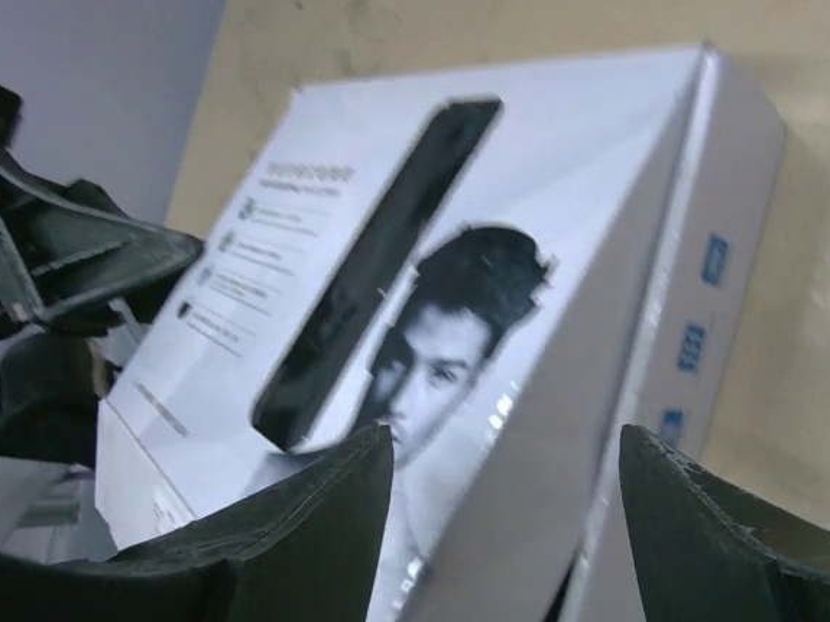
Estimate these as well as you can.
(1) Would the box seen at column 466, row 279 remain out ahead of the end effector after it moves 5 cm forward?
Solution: yes
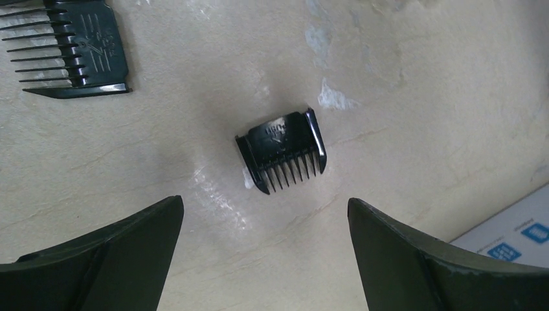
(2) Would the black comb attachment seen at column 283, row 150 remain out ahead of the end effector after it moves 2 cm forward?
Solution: yes
